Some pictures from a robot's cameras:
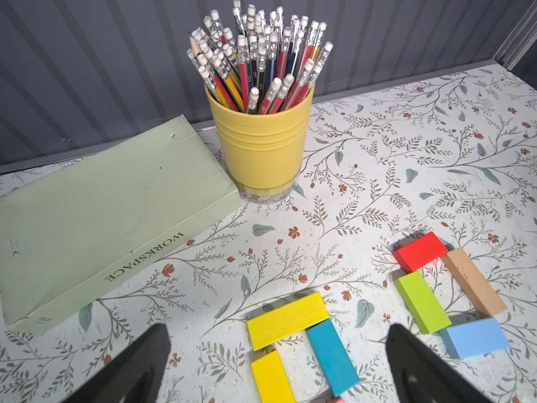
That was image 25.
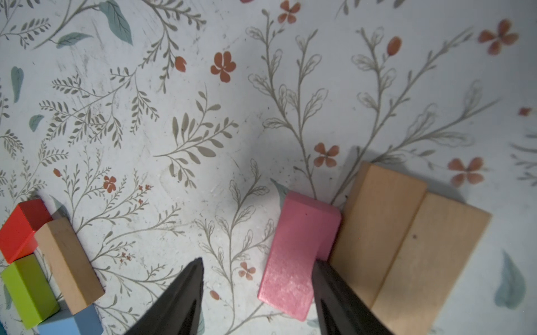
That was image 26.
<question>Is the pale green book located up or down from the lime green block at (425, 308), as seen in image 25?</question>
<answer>up</answer>
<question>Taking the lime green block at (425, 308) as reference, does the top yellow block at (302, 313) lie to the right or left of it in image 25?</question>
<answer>left</answer>
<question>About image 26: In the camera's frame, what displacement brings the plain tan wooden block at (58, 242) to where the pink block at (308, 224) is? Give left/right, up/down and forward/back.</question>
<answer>195 millimetres right; 34 millimetres up; 64 millimetres back</answer>
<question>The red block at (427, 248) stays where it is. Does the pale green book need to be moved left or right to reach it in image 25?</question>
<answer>right</answer>
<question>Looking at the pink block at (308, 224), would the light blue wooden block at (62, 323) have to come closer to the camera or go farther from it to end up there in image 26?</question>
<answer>closer</answer>
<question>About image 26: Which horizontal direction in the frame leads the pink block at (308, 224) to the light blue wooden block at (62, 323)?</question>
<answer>left</answer>
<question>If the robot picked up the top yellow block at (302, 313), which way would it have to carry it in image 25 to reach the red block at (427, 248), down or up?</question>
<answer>up</answer>
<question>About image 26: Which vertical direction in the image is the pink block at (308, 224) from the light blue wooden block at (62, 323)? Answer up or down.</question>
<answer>up</answer>
